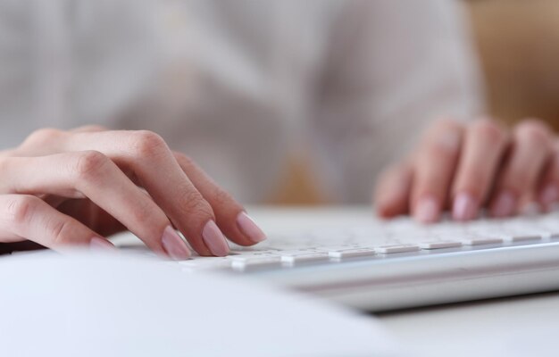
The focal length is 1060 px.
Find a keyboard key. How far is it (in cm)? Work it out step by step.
Pixel: (254, 261)
Opposite edges: (231, 262), (280, 260)
Size in pixels = √((280 − 231)² + (262 − 260)²) = 49 px
True size ≈ 1.6 cm
Distance = focal length × true size / size in pixels = 1060 × 1.6 / 49 = 34.6 cm
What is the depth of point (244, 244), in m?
0.42
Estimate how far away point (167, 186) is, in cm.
40.9
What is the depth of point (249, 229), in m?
0.42
